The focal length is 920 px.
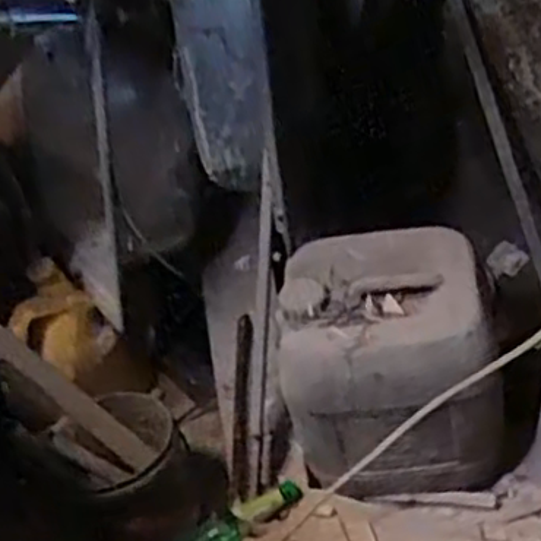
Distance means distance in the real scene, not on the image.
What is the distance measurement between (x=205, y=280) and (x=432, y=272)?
17.22 inches

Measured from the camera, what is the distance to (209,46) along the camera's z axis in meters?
1.21

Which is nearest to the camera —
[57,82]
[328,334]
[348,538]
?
[328,334]

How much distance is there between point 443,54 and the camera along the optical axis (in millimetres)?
1554

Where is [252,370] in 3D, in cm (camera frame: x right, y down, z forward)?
(-2.5, 14.6, 134.6)

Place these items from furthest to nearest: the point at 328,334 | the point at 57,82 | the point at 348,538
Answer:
the point at 57,82 → the point at 348,538 → the point at 328,334

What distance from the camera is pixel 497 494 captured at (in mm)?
1322

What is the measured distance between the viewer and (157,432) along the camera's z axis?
1.46 metres

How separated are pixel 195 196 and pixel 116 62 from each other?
0.673 ft

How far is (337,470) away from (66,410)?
39.6 cm

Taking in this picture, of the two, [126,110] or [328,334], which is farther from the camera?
[126,110]

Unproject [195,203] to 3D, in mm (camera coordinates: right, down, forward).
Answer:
(-106, -93, 1404)

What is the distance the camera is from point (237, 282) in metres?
1.54

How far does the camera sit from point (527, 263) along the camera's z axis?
1574 mm

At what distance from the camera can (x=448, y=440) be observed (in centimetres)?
125.6

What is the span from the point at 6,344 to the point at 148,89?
412mm

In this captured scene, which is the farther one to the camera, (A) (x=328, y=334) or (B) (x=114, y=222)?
(B) (x=114, y=222)

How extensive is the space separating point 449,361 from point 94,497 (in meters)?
0.55

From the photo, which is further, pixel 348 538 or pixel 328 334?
pixel 348 538

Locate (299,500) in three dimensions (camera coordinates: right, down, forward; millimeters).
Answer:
(42, 347, 1370)

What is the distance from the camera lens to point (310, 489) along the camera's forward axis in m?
1.37

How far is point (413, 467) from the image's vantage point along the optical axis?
1.27 meters

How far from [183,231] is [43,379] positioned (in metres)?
0.30
